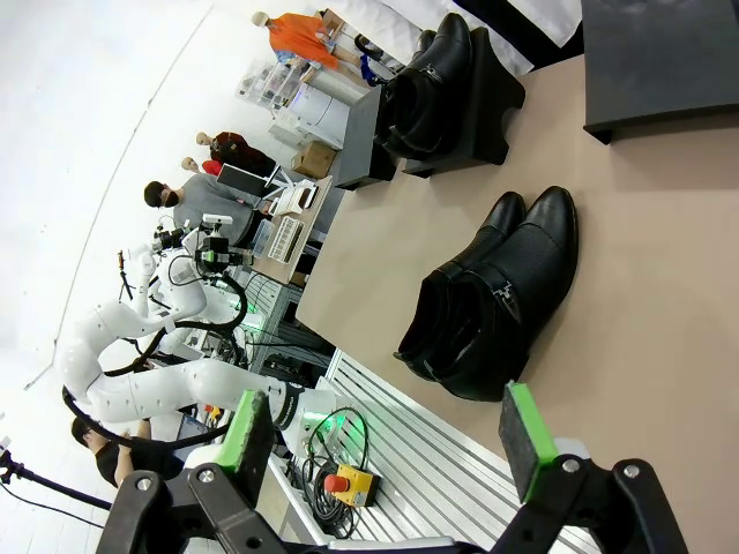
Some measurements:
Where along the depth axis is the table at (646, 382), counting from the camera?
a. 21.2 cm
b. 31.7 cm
b

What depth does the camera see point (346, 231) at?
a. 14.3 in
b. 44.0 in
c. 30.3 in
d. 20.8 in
b

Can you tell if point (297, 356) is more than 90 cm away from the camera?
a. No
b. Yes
b

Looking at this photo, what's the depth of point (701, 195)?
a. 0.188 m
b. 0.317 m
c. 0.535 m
b

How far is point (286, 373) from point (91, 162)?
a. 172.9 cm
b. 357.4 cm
b

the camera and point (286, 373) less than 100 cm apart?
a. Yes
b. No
b

